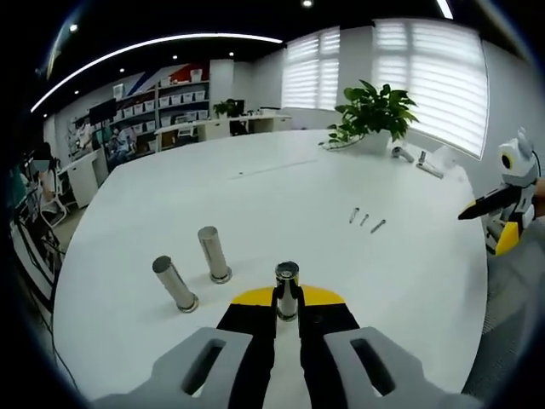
### Point (293,136) is how far from point (211,69)?
(A) 483 cm
(B) 254 cm
(A) 483 cm

### Is it point (278,94) or point (262,284) that's farther from the camera?
(A) point (278,94)
(B) point (262,284)
(A) point (278,94)

### Of point (318,219) and point (395,96), which has the smaller depth?
(A) point (395,96)
(B) point (318,219)
(B) point (318,219)

